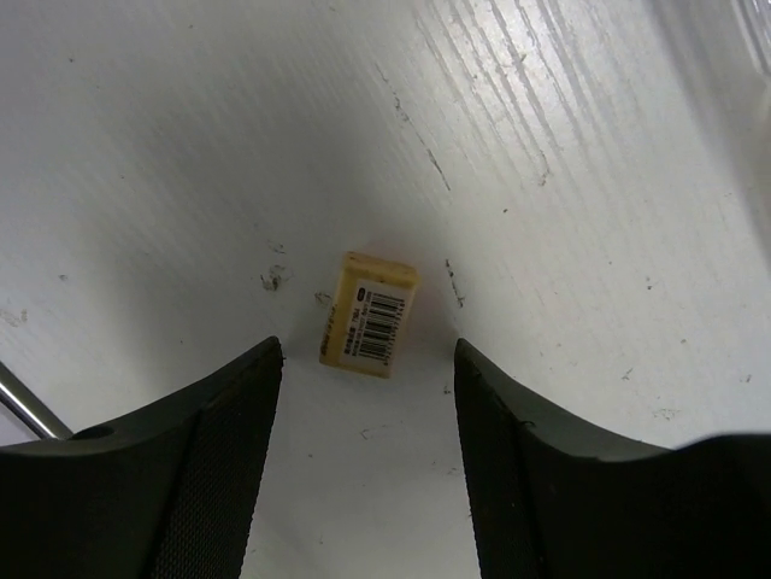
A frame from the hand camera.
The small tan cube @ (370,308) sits 22 mm from the gripper's fingertips.
